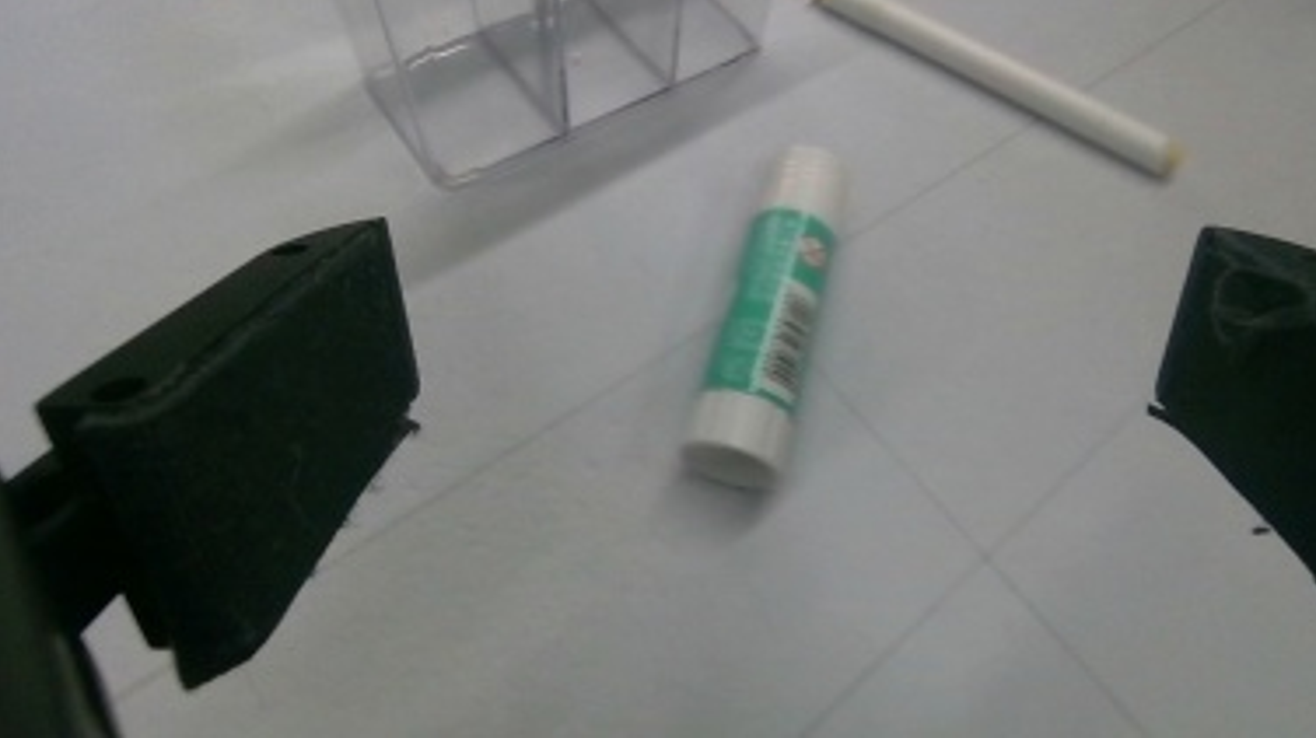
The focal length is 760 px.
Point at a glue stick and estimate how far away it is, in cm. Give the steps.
Pixel: (768, 313)
Opposite edges: (729, 306), (814, 327)
Apparent size = sqrt((814 - 729)**2 + (327 - 306)**2) = 88 px
True size ~ 2.2 cm
Distance from the camera = focal length * true size / apparent size = 760 * 2.2 / 88 = 19.0 cm
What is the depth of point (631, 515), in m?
0.18
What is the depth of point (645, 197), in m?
0.23
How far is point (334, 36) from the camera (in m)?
0.25
